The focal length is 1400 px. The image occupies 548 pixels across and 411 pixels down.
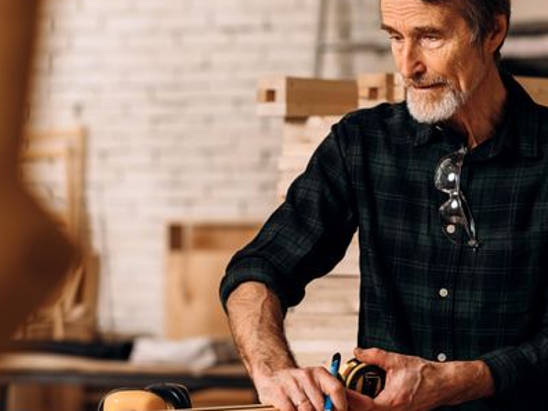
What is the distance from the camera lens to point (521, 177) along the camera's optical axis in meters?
2.74

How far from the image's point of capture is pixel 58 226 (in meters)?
0.64

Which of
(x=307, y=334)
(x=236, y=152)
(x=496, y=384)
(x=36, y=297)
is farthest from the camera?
(x=236, y=152)

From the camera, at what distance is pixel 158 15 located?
8.72 metres

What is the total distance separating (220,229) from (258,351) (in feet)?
19.1

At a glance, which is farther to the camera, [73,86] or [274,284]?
[73,86]

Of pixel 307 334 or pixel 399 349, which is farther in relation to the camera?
pixel 307 334

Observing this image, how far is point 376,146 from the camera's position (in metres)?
2.86

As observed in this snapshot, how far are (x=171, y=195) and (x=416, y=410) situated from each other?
637 centimetres

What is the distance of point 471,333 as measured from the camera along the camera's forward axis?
2.70 m

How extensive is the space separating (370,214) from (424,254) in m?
0.15

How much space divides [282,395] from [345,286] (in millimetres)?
1553

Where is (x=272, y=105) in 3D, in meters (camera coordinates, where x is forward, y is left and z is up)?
(4.00, 0.00, 0.28)

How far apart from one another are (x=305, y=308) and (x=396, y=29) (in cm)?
134

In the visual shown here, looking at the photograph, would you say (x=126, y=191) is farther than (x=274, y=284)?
Yes

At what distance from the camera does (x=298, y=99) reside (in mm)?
4002

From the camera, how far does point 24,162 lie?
625 mm

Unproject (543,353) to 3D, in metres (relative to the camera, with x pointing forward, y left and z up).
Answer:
(2.55, -0.49, -0.27)

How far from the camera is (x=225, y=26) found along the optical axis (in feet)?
28.1

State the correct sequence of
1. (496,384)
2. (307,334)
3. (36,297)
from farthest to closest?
(307,334), (496,384), (36,297)

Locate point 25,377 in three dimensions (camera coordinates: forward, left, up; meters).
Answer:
(6.93, 1.22, -0.85)

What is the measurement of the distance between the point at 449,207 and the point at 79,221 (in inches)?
230

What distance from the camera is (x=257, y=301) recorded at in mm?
2658
